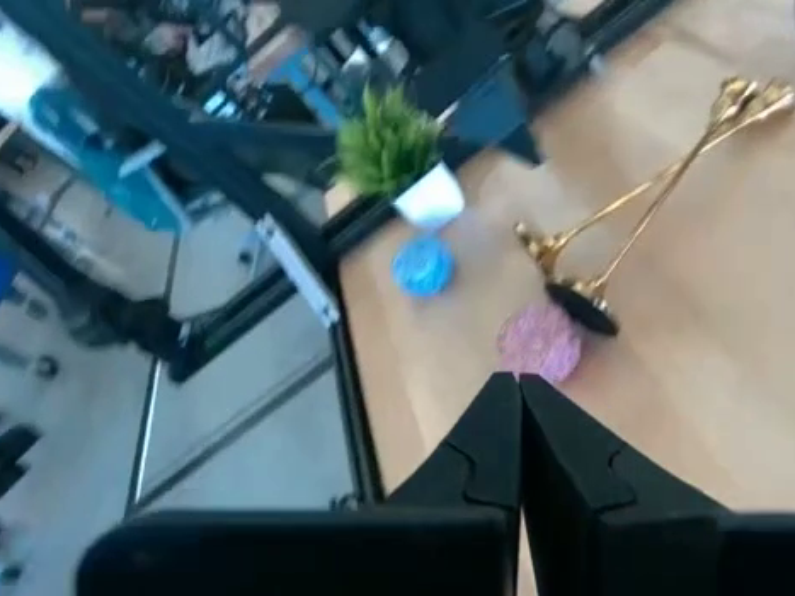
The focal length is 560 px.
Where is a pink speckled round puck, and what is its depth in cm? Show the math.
Location: (537, 334)
Edges: (501, 329), (579, 350)
Apparent size = √((579 − 501)² + (350 − 329)²) = 81 px
Real size ≈ 6.2 cm
Distance = focal length × real size / apparent size = 560 × 6.2 / 81 = 42.9 cm
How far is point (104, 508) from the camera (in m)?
2.346
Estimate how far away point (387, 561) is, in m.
0.035
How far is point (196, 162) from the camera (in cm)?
59.9
